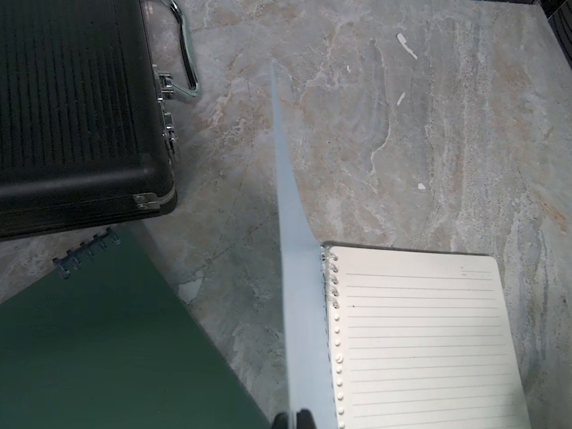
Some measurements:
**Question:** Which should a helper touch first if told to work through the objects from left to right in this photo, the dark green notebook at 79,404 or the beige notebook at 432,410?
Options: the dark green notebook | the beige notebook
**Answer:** the dark green notebook

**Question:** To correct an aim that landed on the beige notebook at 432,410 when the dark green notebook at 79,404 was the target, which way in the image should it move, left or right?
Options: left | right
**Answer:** left

